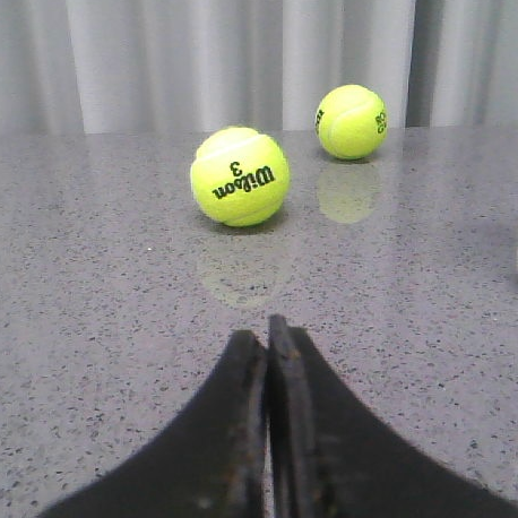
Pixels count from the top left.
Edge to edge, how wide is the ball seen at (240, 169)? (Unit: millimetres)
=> 67 mm
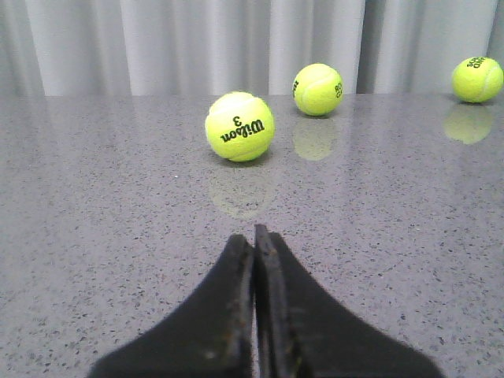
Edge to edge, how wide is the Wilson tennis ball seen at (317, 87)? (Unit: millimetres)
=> 66 mm
